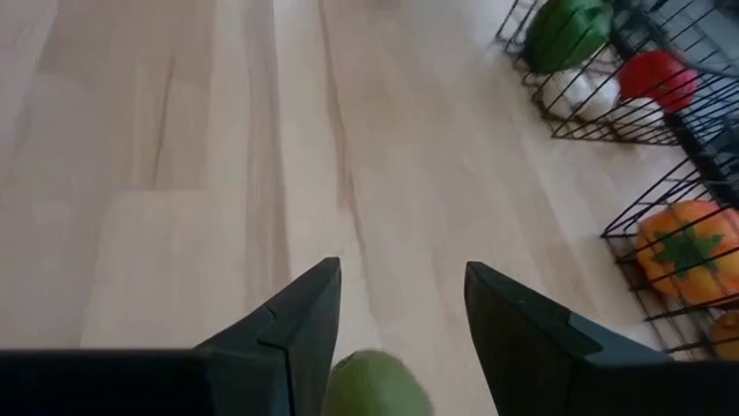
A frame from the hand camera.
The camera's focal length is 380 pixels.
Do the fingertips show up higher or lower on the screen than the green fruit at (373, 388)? higher
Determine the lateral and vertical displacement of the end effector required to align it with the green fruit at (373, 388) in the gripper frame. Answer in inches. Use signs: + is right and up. (-0.4, -2.8)
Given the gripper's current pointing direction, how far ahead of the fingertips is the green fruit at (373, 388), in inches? 1.0
